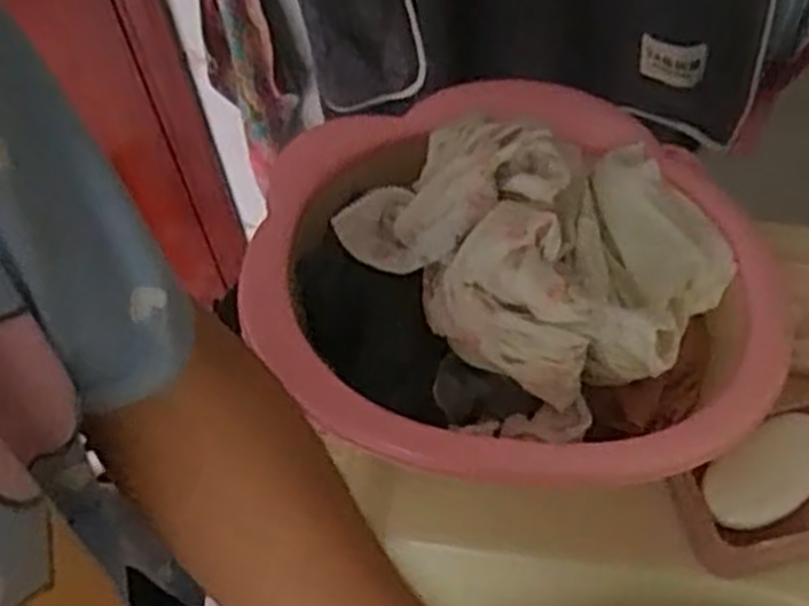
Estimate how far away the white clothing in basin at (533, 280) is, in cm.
52.4
